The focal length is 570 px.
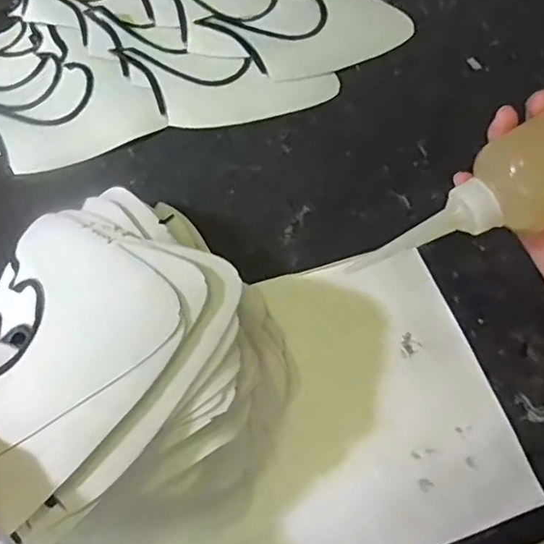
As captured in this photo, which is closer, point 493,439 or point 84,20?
point 493,439

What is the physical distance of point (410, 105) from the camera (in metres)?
0.538

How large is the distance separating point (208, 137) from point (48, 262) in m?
0.210

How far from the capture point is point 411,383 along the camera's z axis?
43.3 centimetres

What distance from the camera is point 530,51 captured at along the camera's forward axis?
586mm

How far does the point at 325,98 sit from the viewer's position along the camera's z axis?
0.548 metres

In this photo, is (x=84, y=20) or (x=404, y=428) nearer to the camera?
(x=404, y=428)

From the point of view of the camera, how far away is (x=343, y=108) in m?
0.547

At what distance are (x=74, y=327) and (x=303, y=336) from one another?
0.176 meters

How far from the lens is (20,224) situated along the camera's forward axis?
0.476 metres

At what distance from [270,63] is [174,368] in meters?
0.347

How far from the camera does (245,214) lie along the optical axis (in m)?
0.479

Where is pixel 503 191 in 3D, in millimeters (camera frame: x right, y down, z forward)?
(122, -43, 314)

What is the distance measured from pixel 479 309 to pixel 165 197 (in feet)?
0.879

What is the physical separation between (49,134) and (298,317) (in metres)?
0.288

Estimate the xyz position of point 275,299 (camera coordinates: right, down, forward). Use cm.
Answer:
(0.2, 2.0, 44.5)

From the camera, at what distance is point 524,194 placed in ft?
1.019

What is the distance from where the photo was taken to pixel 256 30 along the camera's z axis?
0.569 m

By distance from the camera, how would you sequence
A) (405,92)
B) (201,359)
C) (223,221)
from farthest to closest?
(405,92)
(223,221)
(201,359)

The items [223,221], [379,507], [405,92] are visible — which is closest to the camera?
[379,507]

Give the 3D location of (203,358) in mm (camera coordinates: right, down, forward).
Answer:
(-41, 51, 344)

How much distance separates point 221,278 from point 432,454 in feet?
0.623

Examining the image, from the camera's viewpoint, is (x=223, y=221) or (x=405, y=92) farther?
(x=405, y=92)
